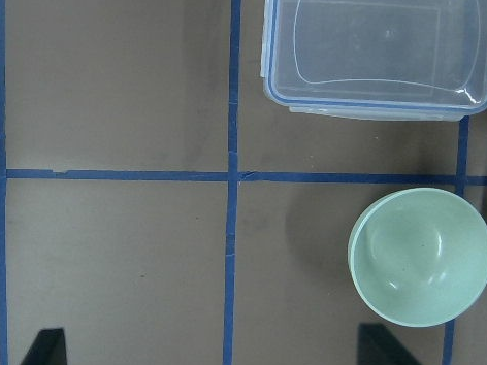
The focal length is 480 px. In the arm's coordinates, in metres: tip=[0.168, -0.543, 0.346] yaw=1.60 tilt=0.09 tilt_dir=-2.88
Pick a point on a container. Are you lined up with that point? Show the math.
Container: pixel (374, 37)
Where the gripper would land: (193, 211)
Gap right in the image ≈ 0.163 m
Gap up in the image ≈ 0.161 m
Image right, in the arm's axes = (cos(yaw), sin(yaw)) = (cos(1.60), sin(1.60)) = (-0.029, 1.000)
Image up, in the arm's axes = (-sin(yaw), cos(yaw)) = (-1.000, -0.029)
Move = gap right × image right + gap up × image up = 0.163 × (-0.029, 1.000) + 0.161 × (-1.000, -0.029) = (-0.166, 0.158) m
New position = tip + move = (0.168, -0.543) + (-0.166, 0.158) = (0.002, -0.385) m
Length of the move = √((-0.166)² + 0.158²) = 0.229 m
Lined up (within 0.02 m)? 0.229 ≥ 0.02, so no
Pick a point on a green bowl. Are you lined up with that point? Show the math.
Green bowl: pixel (420, 245)
Where the gripper would land: (193, 211)
Gap right in the image ≈ 0.237 m
Gap up in the image ≈ -0.040 m
Image right, in the arm's axes = (cos(yaw), sin(yaw)) = (cos(1.60), sin(1.60)) = (-0.029, 1.000)
Image up, in the arm's axes = (-sin(yaw), cos(yaw)) = (-1.000, -0.029)
Move = gap right × image right + gap up × image up = 0.237 × (-0.029, 1.000) + (-0.040) × (-1.000, -0.029) = (0.033, 0.238) m
New position = tip + move = (0.168, -0.543) + (0.033, 0.238) = (0.201, -0.305) m
Length of the move = √(0.033² + 0.238²) = 0.240 m
Lined up (within 0.02 m)? 0.240 ≥ 0.02, so no
